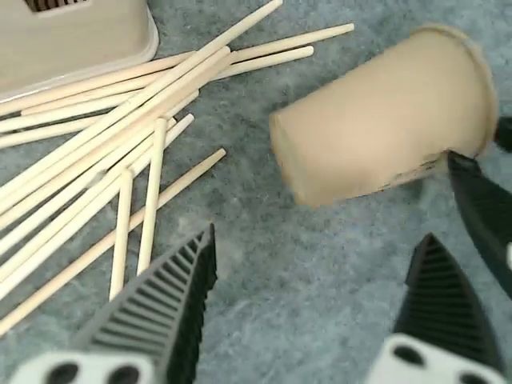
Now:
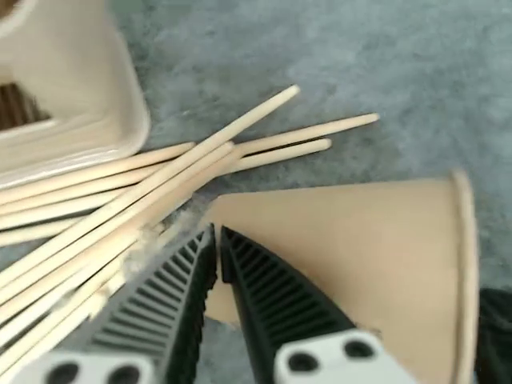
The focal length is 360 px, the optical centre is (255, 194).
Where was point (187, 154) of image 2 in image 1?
[193, 56]
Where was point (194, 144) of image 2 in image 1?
[197, 50]
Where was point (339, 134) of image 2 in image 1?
[321, 42]
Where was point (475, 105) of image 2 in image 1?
[439, 14]
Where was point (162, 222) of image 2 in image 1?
[173, 118]
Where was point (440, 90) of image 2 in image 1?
[407, 2]
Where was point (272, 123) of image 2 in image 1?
[262, 35]
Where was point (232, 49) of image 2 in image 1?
out of view
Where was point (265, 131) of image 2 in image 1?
[256, 42]
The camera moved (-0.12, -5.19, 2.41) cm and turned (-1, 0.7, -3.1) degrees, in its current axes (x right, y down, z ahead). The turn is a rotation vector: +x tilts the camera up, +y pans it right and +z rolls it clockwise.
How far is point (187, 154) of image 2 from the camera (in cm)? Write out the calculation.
Same point in image 1: (193, 56)
Lens distortion: small
With the camera's turn undone = (193, 56) rotated by (1, -0.7, 3.1) degrees = (196, 45)
Shift in y = 45 − 154 = -109 px
Pixels from centre = 45 − 194 = -149 px
Depth = (focal length × move down − pixels from centre × move ahead) ÷ shift = (360 × (-5.19) − (-149) × 2.41) ÷ (-109) = (-1868.4 − (-359.09)) ÷ (-109) = -1509.31 ÷ (-109) = 13.8 cm
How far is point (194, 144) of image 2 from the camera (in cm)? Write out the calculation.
Same point in image 1: (197, 50)
Lens distortion: small
With the camera's turn undone = (197, 50) rotated by (1, -0.7, 3.1) degrees = (200, 39)
Shift in y = 39 − 144 = -105 px
Pixels from centre = 39 − 194 = -155 px
Depth = (focal length × move down − pixels from centre × move ahead) ÷ shift = (360 × (-5.19) − (-155) × 2.41) ÷ (-105) = (-1868.4 − (-373.55)) ÷ (-105) = -1494.85 ÷ (-105) = 14.2 cm
